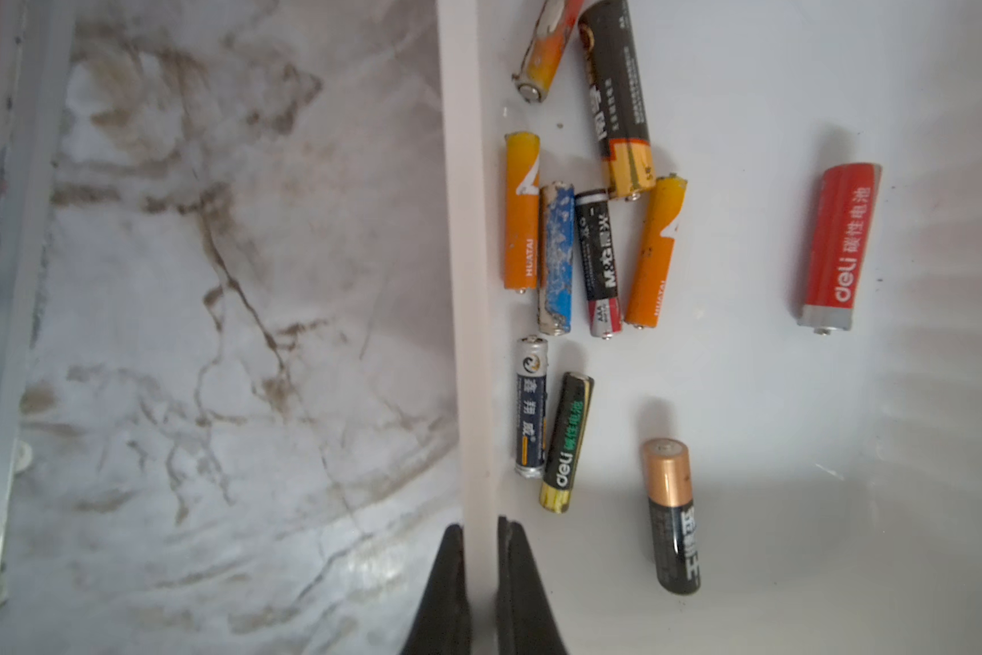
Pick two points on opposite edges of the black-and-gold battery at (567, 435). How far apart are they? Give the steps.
Actual size ≈ 4.8 cm
Opposite edges: (552, 511), (580, 373)
Size in pixels = √((580 - 552)² + (511 - 373)²) = 141 px
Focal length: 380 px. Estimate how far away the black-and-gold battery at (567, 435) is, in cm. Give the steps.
Distance from the camera = focal length · actual size / size in pixels = 380 · 4.8 / 141 = 12.9 cm
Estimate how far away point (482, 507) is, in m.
0.07
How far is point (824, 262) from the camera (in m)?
0.13
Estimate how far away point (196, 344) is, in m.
0.13
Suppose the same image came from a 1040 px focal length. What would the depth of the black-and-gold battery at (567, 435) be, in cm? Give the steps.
Distance from the camera = focal length · actual size / size in pixels = 1040 · 4.8 / 141 = 35.4 cm
